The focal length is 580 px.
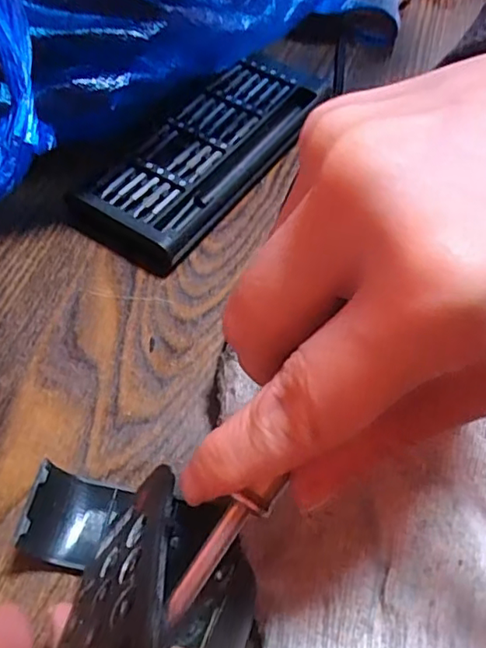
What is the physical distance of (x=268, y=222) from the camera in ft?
0.960

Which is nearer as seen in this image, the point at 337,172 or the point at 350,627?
the point at 337,172

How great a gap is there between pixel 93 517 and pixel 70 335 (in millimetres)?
81

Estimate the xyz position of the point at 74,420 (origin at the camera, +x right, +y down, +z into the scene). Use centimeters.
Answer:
(-6.7, 3.8, 22.9)

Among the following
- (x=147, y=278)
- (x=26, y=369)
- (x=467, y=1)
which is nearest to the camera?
(x=26, y=369)

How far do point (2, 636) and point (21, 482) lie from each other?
76 mm

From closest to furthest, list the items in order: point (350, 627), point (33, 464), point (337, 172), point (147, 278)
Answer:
point (337, 172)
point (350, 627)
point (33, 464)
point (147, 278)

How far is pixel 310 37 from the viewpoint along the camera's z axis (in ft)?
1.224

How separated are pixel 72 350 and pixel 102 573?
111mm

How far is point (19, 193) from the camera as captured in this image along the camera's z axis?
295 millimetres

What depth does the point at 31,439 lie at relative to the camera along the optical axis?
223mm

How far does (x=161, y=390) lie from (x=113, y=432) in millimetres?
26

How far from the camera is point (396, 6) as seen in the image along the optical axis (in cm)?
38.2

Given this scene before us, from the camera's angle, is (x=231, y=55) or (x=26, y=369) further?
(x=231, y=55)

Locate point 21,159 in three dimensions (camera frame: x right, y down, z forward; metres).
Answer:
(-0.057, -0.043, 0.149)

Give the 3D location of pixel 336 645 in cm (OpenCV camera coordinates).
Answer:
(2.9, 9.9, 18.0)

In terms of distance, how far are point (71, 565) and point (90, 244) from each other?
0.477 feet

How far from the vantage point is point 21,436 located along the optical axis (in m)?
0.223

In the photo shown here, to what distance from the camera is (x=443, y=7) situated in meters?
0.410

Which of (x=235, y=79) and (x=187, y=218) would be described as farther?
(x=235, y=79)

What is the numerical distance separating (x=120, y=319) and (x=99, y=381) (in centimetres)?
3.1

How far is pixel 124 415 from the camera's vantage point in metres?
0.231

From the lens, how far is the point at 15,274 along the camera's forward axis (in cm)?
26.5
